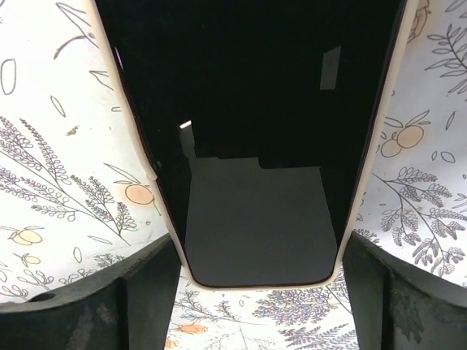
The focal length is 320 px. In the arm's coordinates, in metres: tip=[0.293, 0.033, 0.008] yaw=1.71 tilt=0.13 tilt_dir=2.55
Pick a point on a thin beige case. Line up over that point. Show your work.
Thin beige case: pixel (408, 15)
Where the gripper would land: (259, 239)
Gap right in the picture ~ 0.040 m
Gap up in the picture ~ 0.094 m
Picture right, in the arm's axes = (cos(yaw), sin(yaw)) = (cos(1.71), sin(1.71)) = (-0.139, 0.990)
Picture up, in the arm's axes = (-sin(yaw), cos(yaw)) = (-0.990, -0.139)
Move = gap right * picture right + gap up * picture up = 0.040 * (-0.139, 0.990) + 0.094 * (-0.990, -0.139) = (-0.099, 0.027) m
New position = tip + move = (0.293, 0.033) + (-0.099, 0.027) = (0.194, 0.060) m
Distance to move = sqrt((-0.099)**2 + 0.027**2) = 0.103 m
Lined up to begin with (within 0.02 m)? 0.103 >= 0.02, so no
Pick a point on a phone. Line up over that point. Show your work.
Phone: pixel (280, 84)
Where the gripper would land: (259, 239)
Gap right in the picture ~ 0.007 m
Gap up in the picture ~ 0.076 m
Picture right, in the arm's axes = (cos(yaw), sin(yaw)) = (cos(1.71), sin(1.71)) = (-0.139, 0.990)
Picture up, in the arm's axes = (-sin(yaw), cos(yaw)) = (-0.990, -0.139)
Move = gap right * picture right + gap up * picture up = 0.007 * (-0.139, 0.990) + 0.076 * (-0.990, -0.139) = (-0.076, -0.004) m
New position = tip + move = (0.293, 0.033) + (-0.076, -0.004) = (0.217, 0.029) m
Distance to move = sqrt((-0.076)**2 + (-0.004)**2) = 0.076 m
Lined up to begin with (within 0.02 m)? 0.076 >= 0.02, so no
